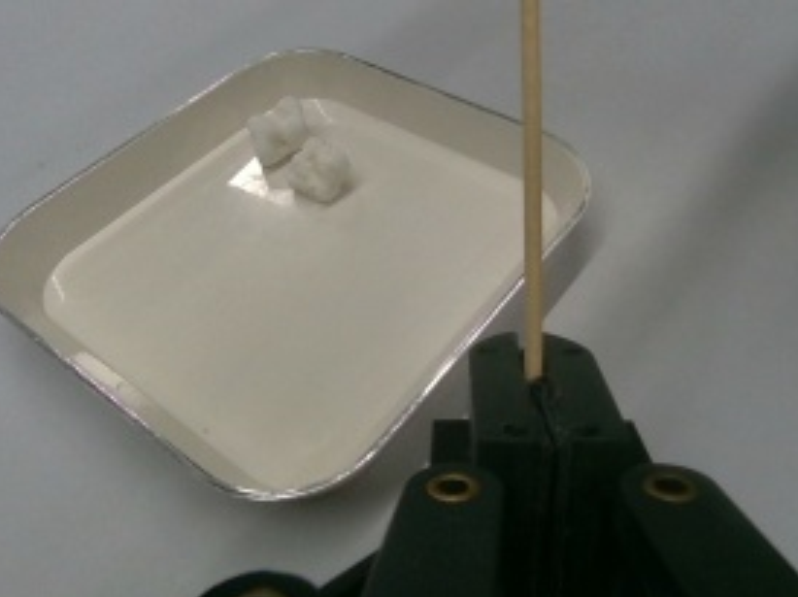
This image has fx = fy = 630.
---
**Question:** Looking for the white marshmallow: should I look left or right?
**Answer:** Left

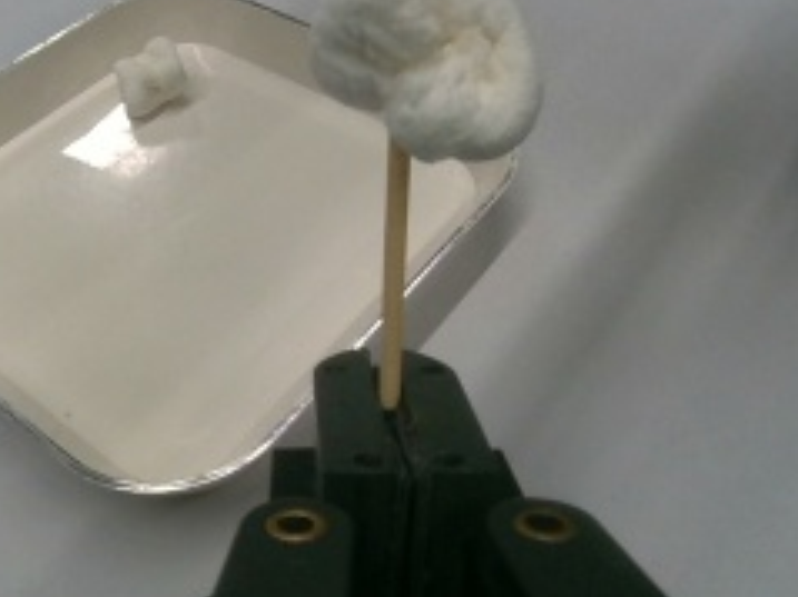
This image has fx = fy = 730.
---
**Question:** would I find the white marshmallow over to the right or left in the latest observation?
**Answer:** Left

